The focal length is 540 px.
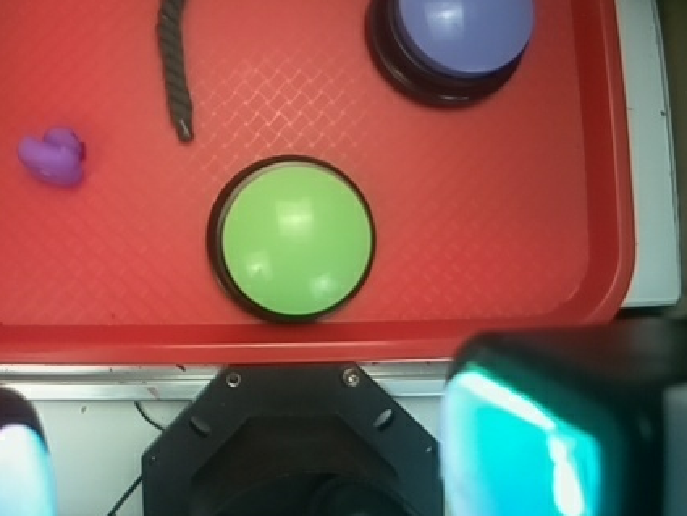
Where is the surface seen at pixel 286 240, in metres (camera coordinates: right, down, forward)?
(-0.025, -0.008, 0.245)

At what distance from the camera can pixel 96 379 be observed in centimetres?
26.1

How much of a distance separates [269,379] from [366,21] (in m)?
0.196

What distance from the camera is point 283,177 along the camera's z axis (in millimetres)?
246

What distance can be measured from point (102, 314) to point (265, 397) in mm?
95

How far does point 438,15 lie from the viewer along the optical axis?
0.854 feet

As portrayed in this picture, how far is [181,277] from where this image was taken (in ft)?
0.890

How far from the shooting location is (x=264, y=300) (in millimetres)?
248

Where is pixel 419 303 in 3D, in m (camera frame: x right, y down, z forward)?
(0.040, 0.024, 0.295)

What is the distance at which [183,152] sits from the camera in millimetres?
271

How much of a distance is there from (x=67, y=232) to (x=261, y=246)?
10.7 cm

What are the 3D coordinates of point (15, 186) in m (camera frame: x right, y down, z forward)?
(-0.171, -0.037, 0.254)

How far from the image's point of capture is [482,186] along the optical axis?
30.2 centimetres

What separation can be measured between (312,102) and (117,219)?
0.121 metres

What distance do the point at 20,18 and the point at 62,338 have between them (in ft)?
0.571

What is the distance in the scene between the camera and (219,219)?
251 millimetres

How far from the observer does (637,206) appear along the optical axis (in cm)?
32.3

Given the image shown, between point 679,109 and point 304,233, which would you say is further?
point 679,109

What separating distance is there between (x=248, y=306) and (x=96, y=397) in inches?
3.68
